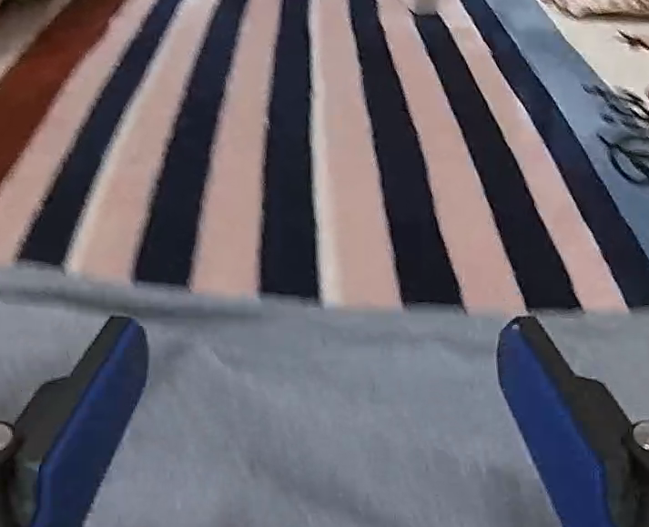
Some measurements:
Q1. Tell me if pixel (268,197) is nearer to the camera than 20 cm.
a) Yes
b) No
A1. b)

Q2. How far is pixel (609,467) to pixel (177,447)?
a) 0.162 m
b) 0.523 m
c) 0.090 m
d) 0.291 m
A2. a)

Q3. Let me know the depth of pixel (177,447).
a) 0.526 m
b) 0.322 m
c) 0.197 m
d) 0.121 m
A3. c)

